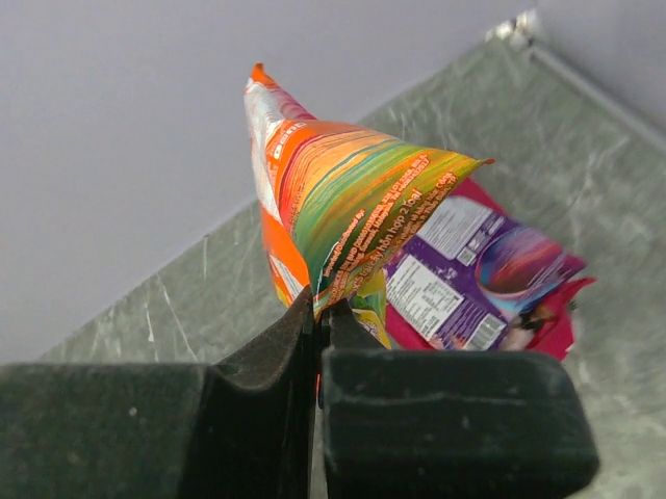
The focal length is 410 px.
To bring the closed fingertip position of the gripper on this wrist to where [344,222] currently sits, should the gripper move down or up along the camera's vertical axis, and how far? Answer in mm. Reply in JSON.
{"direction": "up", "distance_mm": 23}

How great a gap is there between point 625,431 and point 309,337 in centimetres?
34.9

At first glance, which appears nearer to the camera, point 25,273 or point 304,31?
point 304,31

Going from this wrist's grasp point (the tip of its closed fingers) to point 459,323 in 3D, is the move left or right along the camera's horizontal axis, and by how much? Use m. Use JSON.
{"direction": "right", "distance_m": 0.101}

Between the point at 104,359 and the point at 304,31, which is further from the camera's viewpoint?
the point at 104,359

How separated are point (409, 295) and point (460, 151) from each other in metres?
0.210

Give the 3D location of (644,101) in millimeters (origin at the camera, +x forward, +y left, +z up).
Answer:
(424, -319, 152)

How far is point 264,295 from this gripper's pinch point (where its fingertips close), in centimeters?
37.1

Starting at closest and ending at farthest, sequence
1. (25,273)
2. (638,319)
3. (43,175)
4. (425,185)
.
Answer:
(425,185), (638,319), (43,175), (25,273)

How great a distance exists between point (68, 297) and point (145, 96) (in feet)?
1.105

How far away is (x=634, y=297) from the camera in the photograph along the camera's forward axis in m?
0.354

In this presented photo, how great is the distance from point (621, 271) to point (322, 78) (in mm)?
368

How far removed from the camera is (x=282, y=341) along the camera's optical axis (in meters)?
0.092

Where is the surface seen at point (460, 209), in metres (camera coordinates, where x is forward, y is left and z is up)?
(0.362, -0.106, 0.033)

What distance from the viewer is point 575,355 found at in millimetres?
355

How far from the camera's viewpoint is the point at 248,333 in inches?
19.54

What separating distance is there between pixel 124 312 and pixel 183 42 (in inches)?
15.59

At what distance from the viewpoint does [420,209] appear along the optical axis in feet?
0.348

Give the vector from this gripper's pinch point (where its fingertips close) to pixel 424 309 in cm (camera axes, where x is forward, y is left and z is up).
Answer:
(20.1, -7.4, -3.7)

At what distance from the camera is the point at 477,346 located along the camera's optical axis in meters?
0.327

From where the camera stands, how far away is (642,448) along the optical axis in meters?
0.315

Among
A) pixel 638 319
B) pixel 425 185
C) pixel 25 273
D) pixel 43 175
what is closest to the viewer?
pixel 425 185

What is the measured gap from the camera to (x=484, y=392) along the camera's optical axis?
1.26 inches

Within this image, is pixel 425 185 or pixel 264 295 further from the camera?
pixel 264 295

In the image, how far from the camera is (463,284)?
34.5 cm

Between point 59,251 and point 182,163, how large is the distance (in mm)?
193

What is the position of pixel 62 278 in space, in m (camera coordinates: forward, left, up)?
(0.537, 0.368, -0.042)
